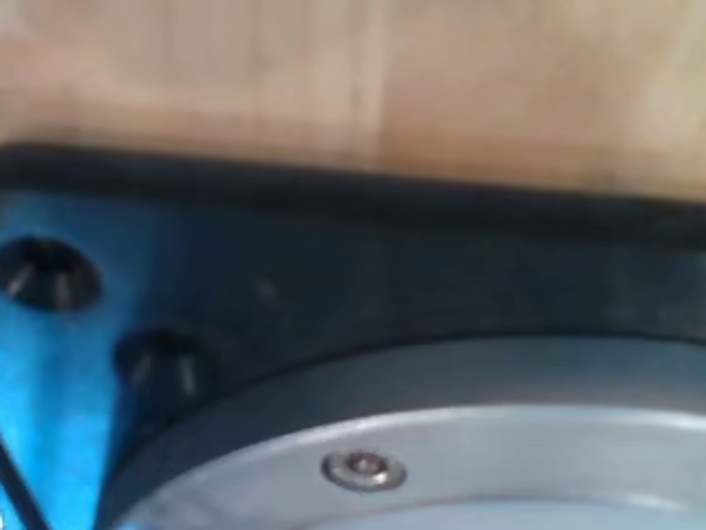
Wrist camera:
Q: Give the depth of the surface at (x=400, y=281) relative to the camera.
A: 0.124 metres
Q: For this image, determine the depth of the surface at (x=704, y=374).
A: 0.126 metres
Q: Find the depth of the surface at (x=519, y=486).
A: 0.135 metres
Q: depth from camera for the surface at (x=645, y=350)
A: 0.127 metres
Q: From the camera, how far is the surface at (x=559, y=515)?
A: 0.133 metres
